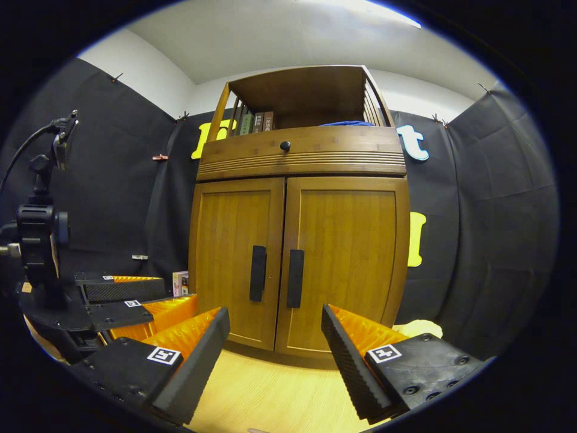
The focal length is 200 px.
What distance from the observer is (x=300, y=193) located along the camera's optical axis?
42.7 centimetres

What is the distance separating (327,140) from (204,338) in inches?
18.81

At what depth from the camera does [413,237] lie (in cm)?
87.6

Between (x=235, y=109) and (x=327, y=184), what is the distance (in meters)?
0.627

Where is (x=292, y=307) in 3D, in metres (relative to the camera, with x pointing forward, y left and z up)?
(0.377, -0.012, -0.224)

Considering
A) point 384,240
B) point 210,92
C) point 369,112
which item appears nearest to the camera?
point 384,240

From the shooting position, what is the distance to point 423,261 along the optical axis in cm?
84.6

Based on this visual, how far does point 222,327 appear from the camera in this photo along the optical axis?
11.8 centimetres

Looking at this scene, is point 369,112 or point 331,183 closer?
point 331,183

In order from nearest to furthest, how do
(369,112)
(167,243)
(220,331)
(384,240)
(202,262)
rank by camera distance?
(220,331) < (384,240) < (202,262) < (369,112) < (167,243)

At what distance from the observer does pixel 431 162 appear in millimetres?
872

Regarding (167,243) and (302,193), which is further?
(167,243)

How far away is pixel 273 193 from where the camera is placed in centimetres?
44.5

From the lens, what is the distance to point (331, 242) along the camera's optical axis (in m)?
0.397

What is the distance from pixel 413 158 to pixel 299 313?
107.1 centimetres

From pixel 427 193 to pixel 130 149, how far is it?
5.396 ft

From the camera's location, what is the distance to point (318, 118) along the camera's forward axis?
0.832 metres

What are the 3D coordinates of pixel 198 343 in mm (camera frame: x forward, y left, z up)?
(80, 51, -83)

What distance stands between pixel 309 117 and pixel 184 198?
0.832 meters

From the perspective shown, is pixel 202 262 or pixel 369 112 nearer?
pixel 202 262

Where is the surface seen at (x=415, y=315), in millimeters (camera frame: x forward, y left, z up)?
(815, -769, -647)

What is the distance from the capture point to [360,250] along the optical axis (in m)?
0.379

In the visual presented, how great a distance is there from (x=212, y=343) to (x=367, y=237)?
0.360 meters
